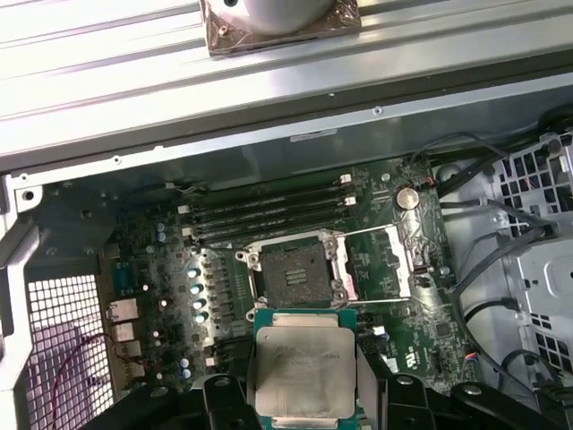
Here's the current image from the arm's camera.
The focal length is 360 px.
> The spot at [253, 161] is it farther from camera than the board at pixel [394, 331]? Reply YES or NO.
NO
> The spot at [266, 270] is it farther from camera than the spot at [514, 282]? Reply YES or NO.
YES
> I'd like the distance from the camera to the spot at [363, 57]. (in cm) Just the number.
36.4
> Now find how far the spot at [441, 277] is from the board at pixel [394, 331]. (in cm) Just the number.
6.6
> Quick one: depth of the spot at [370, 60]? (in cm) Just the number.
36.4
